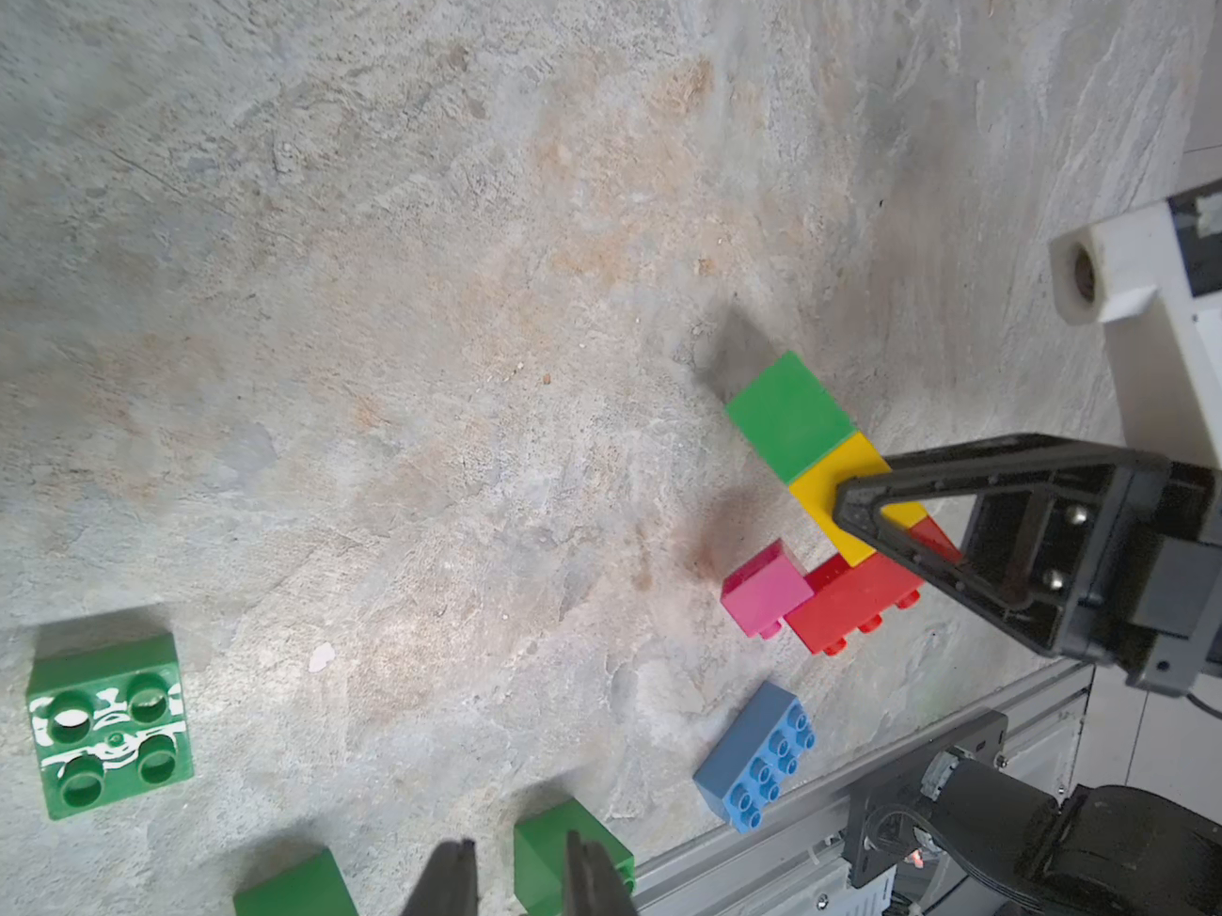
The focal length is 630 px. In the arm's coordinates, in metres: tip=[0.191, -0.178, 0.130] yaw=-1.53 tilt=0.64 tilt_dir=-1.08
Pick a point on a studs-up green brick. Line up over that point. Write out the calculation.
Studs-up green brick: pixel (105, 700)
Going straight down, the gripper lands at: (306, 616)
Gap right in the image ≈ -0.051 m
Gap up in the image ≈ -0.006 m
Image right, in the arm's axes = (cos(yaw), sin(yaw)) = (cos(-1.53), sin(-1.53)) = (0.041, -0.999)
Image up, in the arm's axes = (-sin(yaw), cos(yaw)) = (0.999, 0.041)
Move = gap right * image right + gap up * image up = -0.051 * (0.041, -0.999) + (-0.006) * (0.999, 0.041) = (-0.008, 0.051) m
New position = tip + move = (0.191, -0.178) + (-0.008, 0.051) = (0.183, -0.127) m
Distance to move = sqrt((-0.008)^2 + 0.051^2) = 0.052 m
Already lined up (within 0.02 m)? 0.052 >= 0.02, so no
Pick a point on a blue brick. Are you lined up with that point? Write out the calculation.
Blue brick: pixel (739, 778)
Going straight down, the gripper lands at: (306, 616)
Gap right in the image ≈ 0.194 m
Gap up in the image ≈ -0.115 m
Image right, in the arm's axes = (cos(yaw), sin(yaw)) = (cos(-1.53), sin(-1.53)) = (0.041, -0.999)
Image up, in the arm's axes = (-sin(yaw), cos(yaw)) = (0.999, 0.041)
Move = gap right * image right + gap up * image up = 0.194 * (0.041, -0.999) + (-0.115) * (0.999, 0.041) = (-0.107, -0.199) m
New position = tip + move = (0.191, -0.178) + (-0.107, -0.199) = (0.084, -0.377) m
Distance to move = sqrt((-0.107)^2 + (-0.199)^2) = 0.226 m
Lined up (within 0.02 m)? 0.226 >= 0.02, so no
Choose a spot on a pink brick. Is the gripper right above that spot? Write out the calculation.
Pink brick: pixel (765, 590)
Going straight down, the gripper lands at: (306, 616)
Gap right in the image ≈ 0.177 m
Gap up in the image ≈ -0.017 m (as if seen from straight overhead; perspective puts the point's pixel above the landing spot)
Image right, in the arm's axes = (cos(yaw), sin(yaw)) = (cos(-1.53), sin(-1.53)) = (0.041, -0.999)
Image up, in the arm's axes = (-sin(yaw), cos(yaw)) = (0.999, 0.041)
Move = gap right * image right + gap up * image up = 0.177 * (0.041, -0.999) + (-0.017) * (0.999, 0.041) = (-0.010, -0.178) m
New position = tip + move = (0.191, -0.178) + (-0.010, -0.178) = (0.181, -0.356) m
Distance to move = sqrt((-0.010)^2 + (-0.178)^2) = 0.178 m
Lined up (within 0.02 m)? 0.178 >= 0.02, so no
